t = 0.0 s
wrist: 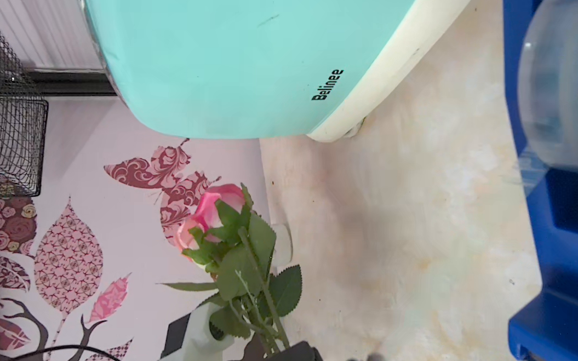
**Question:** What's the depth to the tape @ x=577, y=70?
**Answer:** 78 millimetres

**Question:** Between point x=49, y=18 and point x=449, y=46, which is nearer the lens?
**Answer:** point x=449, y=46

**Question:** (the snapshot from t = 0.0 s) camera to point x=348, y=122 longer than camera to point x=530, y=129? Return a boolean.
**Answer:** true

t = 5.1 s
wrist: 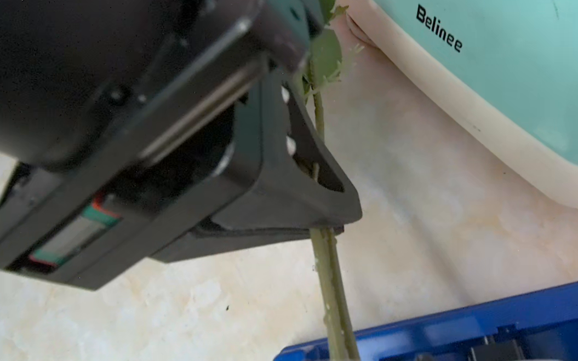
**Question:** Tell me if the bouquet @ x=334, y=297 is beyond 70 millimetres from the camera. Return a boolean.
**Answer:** true

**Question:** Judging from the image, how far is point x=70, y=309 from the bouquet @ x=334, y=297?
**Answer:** 186 millimetres

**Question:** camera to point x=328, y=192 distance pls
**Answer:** 132 millimetres

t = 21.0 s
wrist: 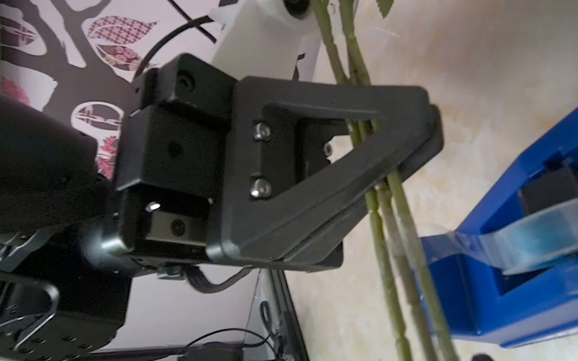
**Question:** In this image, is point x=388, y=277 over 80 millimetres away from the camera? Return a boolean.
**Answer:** true

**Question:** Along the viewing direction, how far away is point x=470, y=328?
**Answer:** 166 millimetres

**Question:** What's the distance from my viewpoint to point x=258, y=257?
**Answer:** 140 millimetres

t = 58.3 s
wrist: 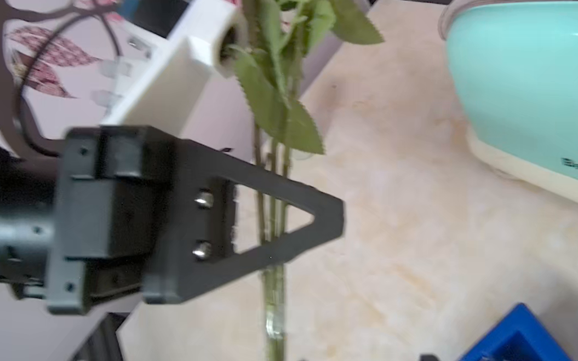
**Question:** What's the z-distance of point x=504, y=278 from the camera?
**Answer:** 316 millimetres

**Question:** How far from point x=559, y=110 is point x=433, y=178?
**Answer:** 195 millimetres

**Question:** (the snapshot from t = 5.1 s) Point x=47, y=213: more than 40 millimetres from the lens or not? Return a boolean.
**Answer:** true

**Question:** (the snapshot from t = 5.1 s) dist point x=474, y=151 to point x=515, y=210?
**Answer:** 51 millimetres

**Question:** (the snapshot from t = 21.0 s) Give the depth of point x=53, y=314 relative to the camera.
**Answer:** 218 millimetres

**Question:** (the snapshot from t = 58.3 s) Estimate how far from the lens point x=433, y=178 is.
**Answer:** 417 millimetres

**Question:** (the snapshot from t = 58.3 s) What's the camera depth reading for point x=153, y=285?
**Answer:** 171 millimetres

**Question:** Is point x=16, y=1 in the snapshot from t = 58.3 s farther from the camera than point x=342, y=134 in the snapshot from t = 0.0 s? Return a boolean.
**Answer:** true

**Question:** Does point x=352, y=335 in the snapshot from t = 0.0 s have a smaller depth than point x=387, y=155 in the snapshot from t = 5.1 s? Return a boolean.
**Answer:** false

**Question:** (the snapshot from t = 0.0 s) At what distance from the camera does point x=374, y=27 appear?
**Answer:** 203 millimetres

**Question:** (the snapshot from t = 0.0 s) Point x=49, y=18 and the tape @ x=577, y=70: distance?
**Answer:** 672 millimetres

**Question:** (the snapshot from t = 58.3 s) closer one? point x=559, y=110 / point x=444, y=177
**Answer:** point x=559, y=110

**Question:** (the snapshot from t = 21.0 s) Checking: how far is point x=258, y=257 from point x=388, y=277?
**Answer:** 50 millimetres

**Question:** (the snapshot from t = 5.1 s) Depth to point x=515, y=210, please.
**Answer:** 231 millimetres

